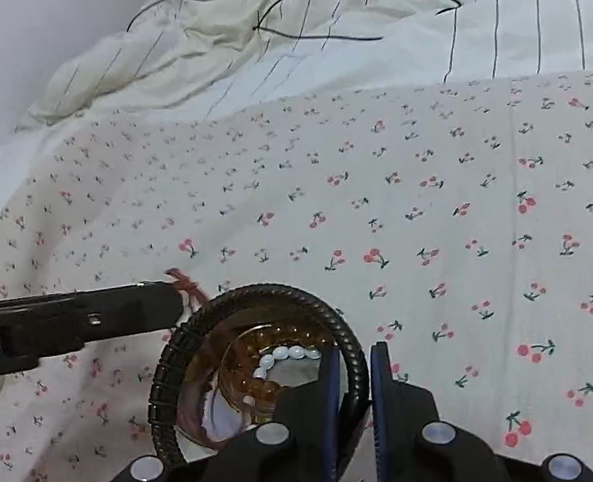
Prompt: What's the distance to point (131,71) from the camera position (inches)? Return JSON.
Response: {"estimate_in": 26.1}

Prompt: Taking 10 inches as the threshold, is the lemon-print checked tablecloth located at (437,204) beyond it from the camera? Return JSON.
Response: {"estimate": null}

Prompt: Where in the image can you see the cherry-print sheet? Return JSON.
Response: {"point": [582, 277]}

